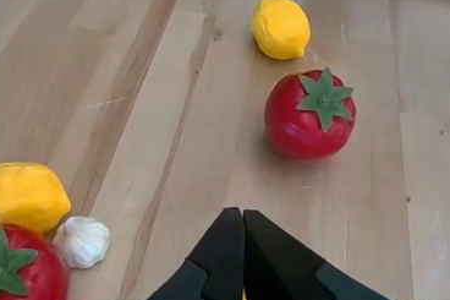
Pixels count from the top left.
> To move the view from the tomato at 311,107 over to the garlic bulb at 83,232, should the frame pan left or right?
left
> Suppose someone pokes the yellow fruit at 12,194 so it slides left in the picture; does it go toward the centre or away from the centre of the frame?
away from the centre
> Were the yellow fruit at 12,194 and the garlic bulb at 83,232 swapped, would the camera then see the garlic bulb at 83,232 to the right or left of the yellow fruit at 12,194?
left
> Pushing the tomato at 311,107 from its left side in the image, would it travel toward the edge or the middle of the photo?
the edge
